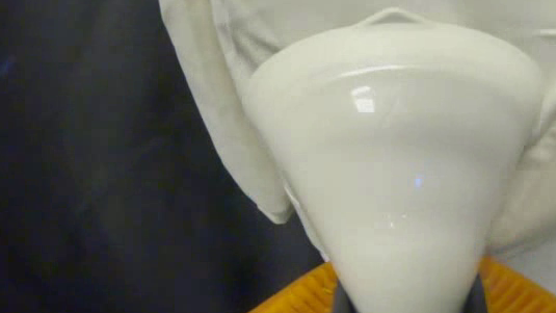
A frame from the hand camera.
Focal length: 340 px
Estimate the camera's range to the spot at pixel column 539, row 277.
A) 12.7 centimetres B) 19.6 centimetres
A
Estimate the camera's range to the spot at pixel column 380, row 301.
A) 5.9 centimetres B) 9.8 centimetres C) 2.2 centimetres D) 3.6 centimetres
B
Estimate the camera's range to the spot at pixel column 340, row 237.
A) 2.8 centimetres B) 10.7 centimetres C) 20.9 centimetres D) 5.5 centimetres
B
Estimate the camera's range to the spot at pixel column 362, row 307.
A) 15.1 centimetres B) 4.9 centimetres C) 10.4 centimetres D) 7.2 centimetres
C
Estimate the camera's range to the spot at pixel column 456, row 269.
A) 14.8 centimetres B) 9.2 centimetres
B
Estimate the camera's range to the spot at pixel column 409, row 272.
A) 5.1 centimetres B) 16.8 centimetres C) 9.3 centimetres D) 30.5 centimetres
C
